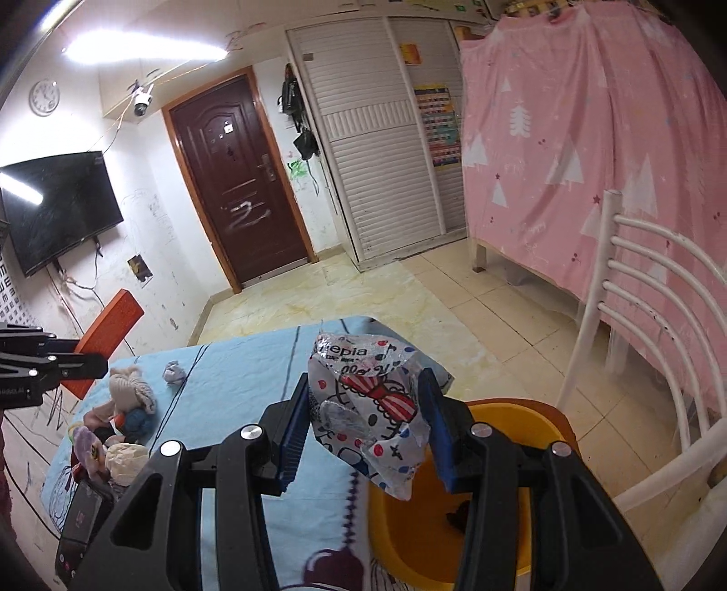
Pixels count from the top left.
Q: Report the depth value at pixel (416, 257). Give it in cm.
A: Pixel (416, 257) sits about 214.3cm away.
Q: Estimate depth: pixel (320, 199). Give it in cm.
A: 237.9cm, roughly.
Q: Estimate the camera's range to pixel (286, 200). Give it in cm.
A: Close to 233.5cm.
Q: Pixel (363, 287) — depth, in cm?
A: Roughly 198.3cm.
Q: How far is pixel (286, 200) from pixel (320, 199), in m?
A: About 0.314m.
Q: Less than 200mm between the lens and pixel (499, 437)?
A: Yep
